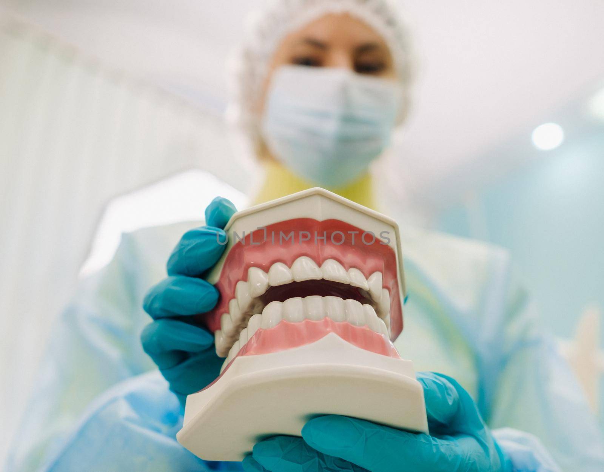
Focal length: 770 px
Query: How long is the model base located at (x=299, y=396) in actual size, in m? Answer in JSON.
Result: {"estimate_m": 0.090}
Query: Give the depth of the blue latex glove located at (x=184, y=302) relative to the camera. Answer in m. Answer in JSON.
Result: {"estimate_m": 0.355}
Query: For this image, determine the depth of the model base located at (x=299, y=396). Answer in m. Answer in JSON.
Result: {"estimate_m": 0.297}
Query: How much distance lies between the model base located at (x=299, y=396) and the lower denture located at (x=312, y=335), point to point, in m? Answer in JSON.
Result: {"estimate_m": 0.024}
